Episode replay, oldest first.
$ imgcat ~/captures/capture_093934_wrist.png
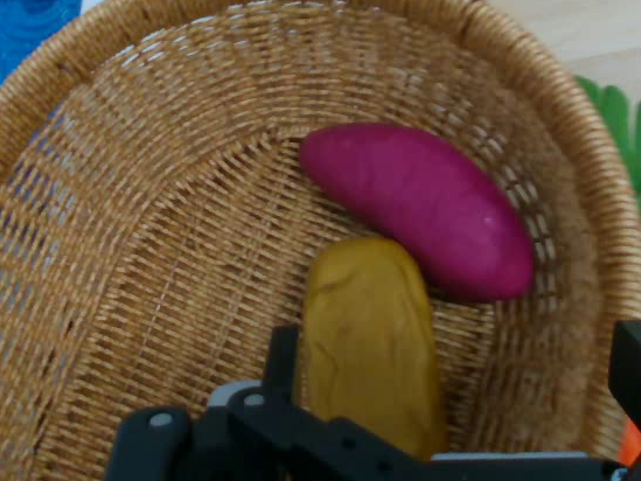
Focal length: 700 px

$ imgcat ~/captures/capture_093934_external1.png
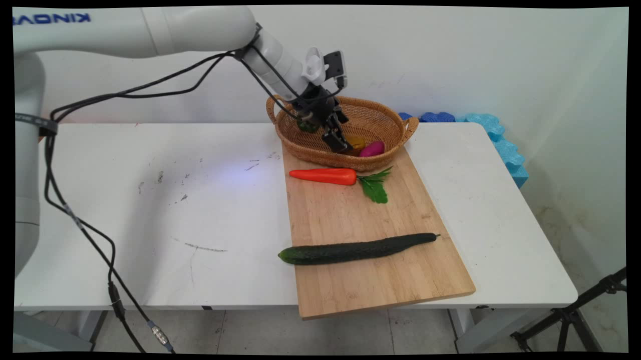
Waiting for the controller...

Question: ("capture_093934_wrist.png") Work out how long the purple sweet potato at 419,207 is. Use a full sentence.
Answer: Along its longest axis, the purple sweet potato at 419,207 measures 104 mm.

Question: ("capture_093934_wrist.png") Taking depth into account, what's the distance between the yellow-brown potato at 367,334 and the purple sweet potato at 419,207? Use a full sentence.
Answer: Measured point to point, the yellow-brown potato at 367,334 and the purple sweet potato at 419,207 are 53 mm apart.

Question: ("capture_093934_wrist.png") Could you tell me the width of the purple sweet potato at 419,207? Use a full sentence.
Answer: The width of the purple sweet potato at 419,207 is 42 mm.

